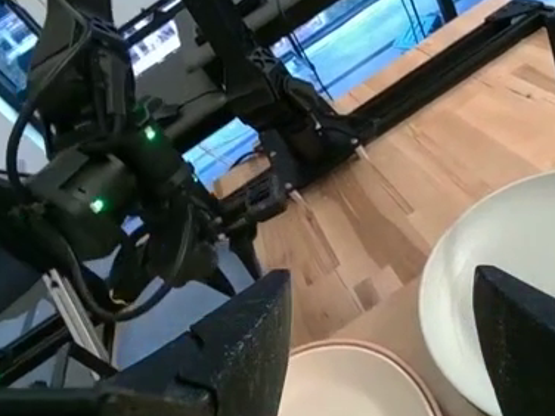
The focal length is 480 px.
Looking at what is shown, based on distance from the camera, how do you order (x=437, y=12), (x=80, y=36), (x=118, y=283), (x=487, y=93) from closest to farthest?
(x=80, y=36), (x=118, y=283), (x=487, y=93), (x=437, y=12)

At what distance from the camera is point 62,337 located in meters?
0.720

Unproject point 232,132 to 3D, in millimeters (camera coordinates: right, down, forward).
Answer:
(-86, -152, 978)

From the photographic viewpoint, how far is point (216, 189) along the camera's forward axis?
80.2 cm

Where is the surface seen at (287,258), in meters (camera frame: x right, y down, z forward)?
(0.014, 0.061, 0.579)

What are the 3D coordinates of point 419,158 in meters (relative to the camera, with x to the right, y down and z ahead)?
(0.176, -0.061, 0.571)

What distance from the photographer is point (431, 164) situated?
54.9 cm

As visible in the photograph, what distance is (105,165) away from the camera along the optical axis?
0.394 m

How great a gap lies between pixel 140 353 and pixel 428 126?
0.453 m

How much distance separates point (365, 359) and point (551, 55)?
48.1cm

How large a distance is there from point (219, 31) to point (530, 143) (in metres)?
0.364

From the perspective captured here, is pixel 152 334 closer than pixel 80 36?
No

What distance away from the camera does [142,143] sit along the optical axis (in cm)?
41.1

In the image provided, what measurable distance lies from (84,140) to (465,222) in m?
0.298

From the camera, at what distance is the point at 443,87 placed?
64.2 centimetres

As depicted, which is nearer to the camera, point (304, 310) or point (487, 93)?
point (304, 310)

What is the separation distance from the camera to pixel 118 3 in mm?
2929

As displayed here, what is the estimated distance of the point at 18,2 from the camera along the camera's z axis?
2.877 meters

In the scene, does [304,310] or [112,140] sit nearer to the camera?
[112,140]

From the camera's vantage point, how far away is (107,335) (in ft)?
2.254

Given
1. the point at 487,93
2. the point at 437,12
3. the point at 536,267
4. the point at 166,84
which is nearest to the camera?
the point at 536,267

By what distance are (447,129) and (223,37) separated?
29.1 cm

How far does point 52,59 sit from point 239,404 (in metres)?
0.377
